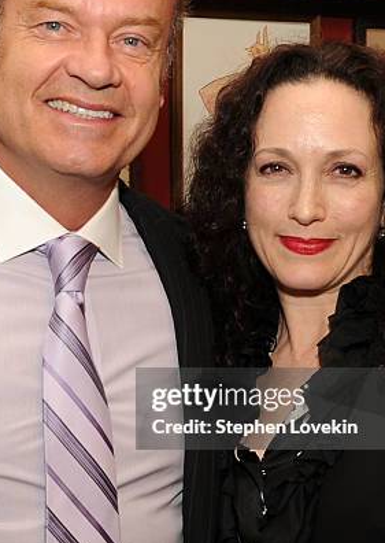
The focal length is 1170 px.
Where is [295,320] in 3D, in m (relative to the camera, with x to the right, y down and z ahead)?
(0.16, 0.07, 1.78)

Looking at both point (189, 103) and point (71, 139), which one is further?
point (189, 103)

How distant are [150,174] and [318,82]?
5.03 feet

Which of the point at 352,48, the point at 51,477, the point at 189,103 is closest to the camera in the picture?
the point at 51,477

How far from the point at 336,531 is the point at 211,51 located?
1.99m

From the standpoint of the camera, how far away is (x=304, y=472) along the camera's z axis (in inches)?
62.4

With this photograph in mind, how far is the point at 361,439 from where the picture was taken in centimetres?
159

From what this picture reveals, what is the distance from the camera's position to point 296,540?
5.08ft

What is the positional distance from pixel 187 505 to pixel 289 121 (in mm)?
567

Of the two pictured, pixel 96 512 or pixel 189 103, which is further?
pixel 189 103

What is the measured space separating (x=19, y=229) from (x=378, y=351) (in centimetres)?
53

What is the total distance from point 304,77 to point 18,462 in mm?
697

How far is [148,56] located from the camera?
163cm

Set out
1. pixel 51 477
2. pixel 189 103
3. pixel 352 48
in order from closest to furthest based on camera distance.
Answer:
pixel 51 477, pixel 352 48, pixel 189 103

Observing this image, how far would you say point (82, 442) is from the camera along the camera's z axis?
4.97 ft

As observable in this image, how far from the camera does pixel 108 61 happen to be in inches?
62.2

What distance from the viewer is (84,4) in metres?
1.57

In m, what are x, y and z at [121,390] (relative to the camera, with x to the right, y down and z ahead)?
(-0.10, 0.16, 1.61)

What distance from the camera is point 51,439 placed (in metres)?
1.50

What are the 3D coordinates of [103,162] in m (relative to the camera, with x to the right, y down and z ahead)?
(-0.12, -0.15, 1.61)

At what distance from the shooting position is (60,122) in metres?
1.59

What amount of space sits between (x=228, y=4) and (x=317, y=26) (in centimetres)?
31

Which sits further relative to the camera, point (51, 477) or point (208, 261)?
point (208, 261)
